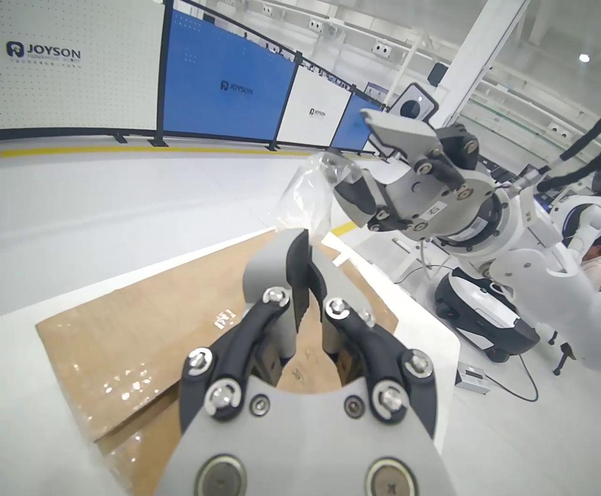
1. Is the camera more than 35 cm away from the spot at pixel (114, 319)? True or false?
false
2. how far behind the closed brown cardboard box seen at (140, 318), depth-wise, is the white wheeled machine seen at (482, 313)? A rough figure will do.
approximately 129 cm
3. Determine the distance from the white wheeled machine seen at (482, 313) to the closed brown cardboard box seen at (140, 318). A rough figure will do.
approximately 191 cm
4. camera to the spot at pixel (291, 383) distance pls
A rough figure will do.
approximately 20 cm
